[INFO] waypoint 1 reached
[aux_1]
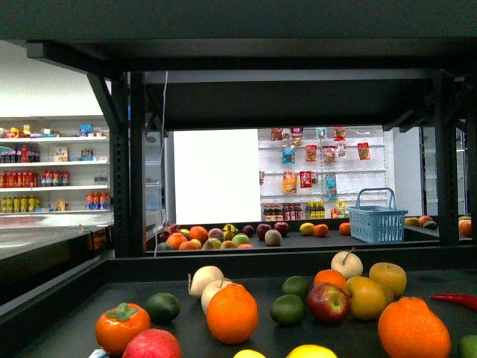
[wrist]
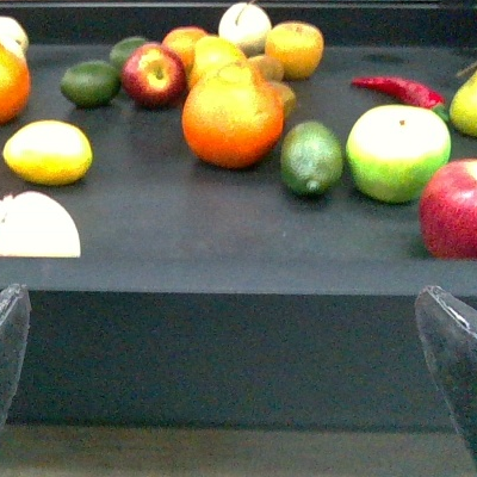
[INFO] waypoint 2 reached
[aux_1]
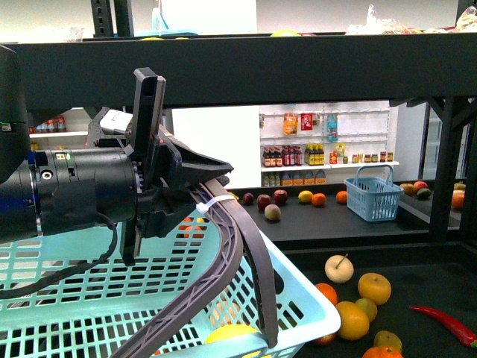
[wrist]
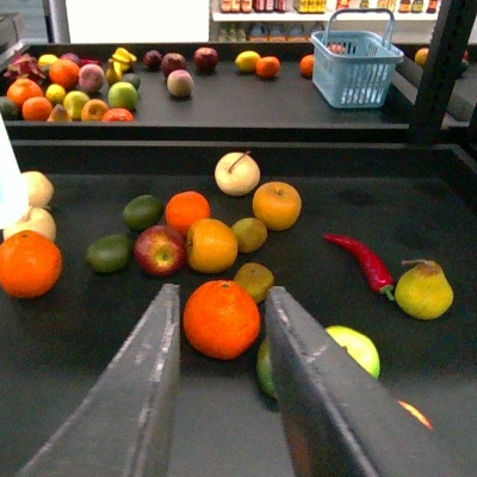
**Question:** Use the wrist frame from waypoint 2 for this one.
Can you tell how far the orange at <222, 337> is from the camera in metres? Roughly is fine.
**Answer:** 0.57

